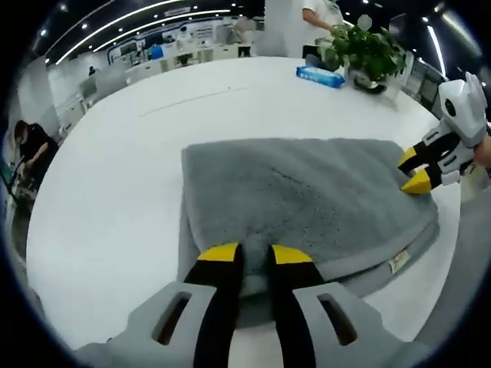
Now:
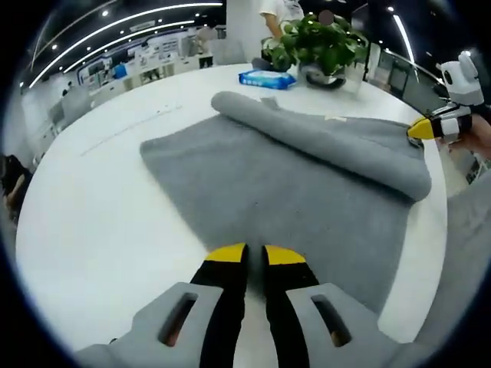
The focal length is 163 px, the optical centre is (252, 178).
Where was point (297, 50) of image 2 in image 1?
[348, 55]
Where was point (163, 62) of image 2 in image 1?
[199, 47]
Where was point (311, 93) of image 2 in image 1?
[357, 95]
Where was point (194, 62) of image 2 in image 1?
[233, 50]
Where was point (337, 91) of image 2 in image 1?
[379, 96]
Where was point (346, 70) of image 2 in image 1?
[388, 78]
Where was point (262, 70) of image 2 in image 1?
[315, 67]
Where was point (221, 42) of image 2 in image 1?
[259, 33]
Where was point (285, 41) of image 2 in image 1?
[337, 45]
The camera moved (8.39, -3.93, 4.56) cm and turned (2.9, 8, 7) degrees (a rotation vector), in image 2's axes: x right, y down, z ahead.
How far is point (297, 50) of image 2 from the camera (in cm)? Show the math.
Same point in image 1: (348, 55)
Lens distortion: too large to triangulate
Estimated depth ≈ 39.6 cm
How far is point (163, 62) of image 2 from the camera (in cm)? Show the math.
Same point in image 1: (199, 47)
Lens distortion: too large to triangulate
Estimated depth ≈ 199.3 cm
